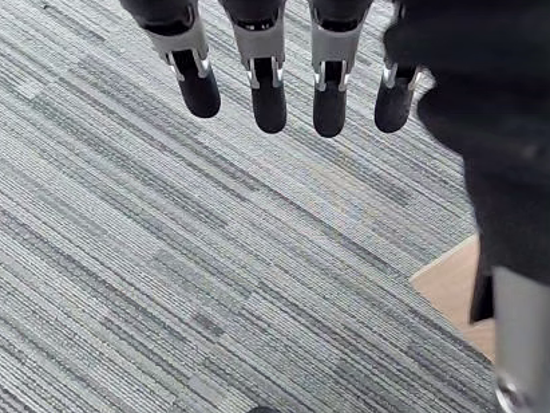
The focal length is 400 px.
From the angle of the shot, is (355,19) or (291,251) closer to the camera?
(355,19)

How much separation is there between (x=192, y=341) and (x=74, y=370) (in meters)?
0.14

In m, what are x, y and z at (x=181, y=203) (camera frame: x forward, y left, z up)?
(0.633, 0.141, 0.005)

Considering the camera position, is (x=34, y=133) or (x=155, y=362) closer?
(x=155, y=362)

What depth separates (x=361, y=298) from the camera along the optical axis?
586 mm

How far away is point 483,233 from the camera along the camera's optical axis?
0.191ft

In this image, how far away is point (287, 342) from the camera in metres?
0.56

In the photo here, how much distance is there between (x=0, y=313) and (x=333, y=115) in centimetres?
56.0

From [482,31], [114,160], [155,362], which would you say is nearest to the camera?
[482,31]

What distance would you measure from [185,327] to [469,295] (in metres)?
0.36

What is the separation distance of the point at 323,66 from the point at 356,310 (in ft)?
1.58

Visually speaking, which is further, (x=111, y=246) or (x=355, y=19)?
(x=111, y=246)

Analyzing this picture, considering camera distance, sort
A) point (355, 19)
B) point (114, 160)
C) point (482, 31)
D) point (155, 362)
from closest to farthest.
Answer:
point (482, 31) < point (355, 19) < point (155, 362) < point (114, 160)

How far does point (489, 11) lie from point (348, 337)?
0.57 meters

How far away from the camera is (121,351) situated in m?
0.55

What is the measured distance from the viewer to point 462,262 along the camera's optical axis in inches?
16.38

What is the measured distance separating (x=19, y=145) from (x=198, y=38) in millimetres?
634

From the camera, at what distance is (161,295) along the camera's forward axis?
0.58 metres

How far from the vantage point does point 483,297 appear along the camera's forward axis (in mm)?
66

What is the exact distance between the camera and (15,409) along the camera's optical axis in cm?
51.3

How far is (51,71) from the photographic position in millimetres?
715

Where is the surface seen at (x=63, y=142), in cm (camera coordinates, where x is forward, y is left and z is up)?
(66.3, 32.4, 9.8)

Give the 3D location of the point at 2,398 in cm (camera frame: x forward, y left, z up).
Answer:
(51.7, 32.2, -22.8)
